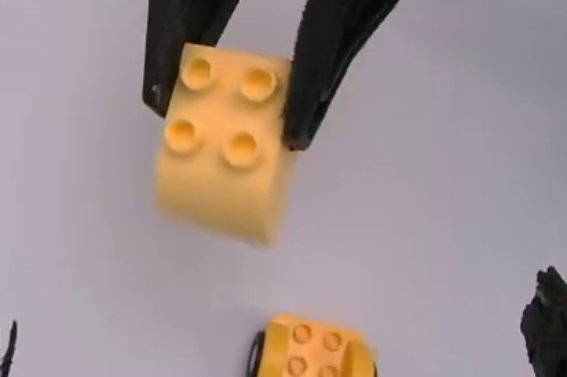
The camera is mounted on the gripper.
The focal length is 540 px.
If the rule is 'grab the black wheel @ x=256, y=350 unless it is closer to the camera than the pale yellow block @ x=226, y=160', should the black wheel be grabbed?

Yes.

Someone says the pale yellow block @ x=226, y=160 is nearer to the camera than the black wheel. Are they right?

Yes.

